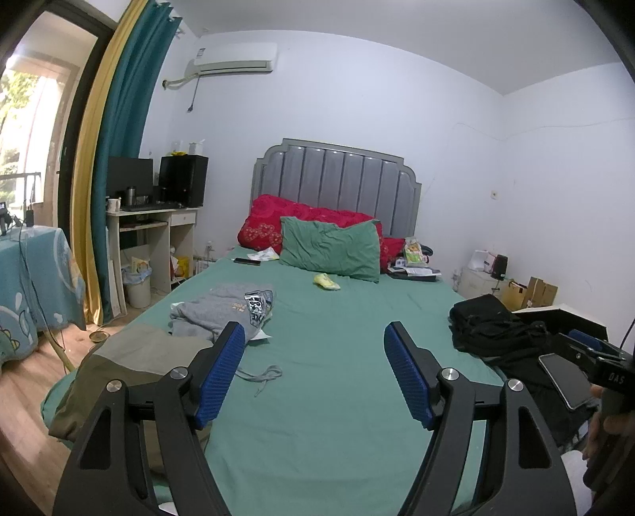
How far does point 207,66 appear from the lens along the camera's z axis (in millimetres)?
1532

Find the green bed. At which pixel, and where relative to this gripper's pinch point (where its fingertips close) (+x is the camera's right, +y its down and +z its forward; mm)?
(337, 357), offset (61, 232, 502)

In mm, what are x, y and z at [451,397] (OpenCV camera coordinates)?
(50, 50, 68)

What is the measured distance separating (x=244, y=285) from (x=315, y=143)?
148.4 centimetres

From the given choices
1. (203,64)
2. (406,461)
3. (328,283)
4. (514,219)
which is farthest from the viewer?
(514,219)

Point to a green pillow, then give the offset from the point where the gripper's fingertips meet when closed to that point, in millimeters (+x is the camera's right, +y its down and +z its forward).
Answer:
[331,250], offset (91, -91, 1250)

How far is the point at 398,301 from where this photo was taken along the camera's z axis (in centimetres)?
110.5

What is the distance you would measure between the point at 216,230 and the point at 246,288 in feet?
4.792

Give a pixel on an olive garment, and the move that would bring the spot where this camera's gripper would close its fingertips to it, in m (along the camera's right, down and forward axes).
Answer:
(131,357), offset (-0.362, 0.157, 0.222)

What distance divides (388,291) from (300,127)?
4.834ft

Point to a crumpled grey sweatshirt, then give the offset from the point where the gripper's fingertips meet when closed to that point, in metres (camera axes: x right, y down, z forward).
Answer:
[228,308], offset (-0.239, 0.097, 0.505)

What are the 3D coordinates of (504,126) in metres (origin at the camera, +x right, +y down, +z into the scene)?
(2.001, -1.414, 1.707)

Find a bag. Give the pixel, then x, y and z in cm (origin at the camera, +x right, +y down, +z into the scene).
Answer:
(487, 326), at (61.8, 23.5, 69.2)

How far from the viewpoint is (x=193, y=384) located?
0.249 ft

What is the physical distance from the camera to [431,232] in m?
2.008

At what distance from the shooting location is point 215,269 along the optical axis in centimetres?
117.1

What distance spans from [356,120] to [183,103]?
5.318 feet

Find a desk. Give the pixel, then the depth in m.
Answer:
(152, 238), 1.586 m

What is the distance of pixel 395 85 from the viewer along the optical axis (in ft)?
5.517

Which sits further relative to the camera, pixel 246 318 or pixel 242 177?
pixel 242 177

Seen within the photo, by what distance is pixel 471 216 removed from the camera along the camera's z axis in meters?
1.958

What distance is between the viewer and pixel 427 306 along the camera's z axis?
1.060 metres
